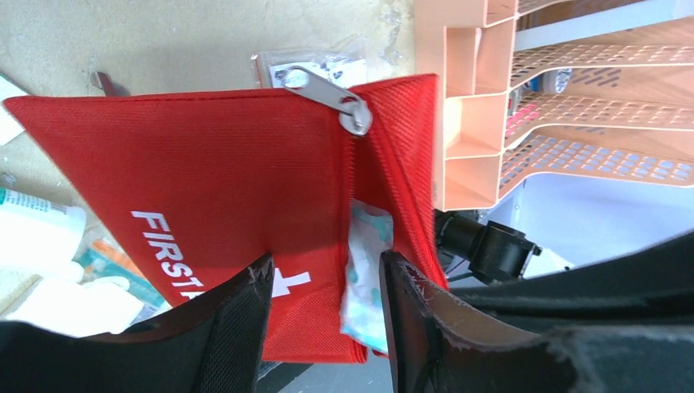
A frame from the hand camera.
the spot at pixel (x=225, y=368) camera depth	3.6 in
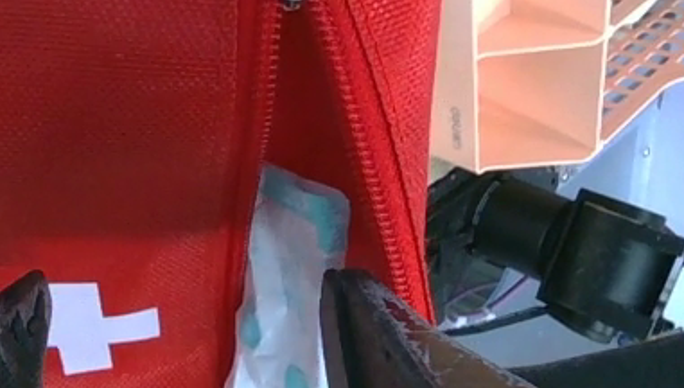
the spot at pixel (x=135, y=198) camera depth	5.4 in
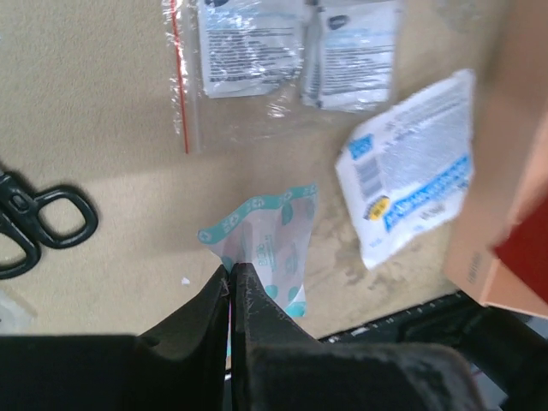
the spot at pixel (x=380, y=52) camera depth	7.6 in
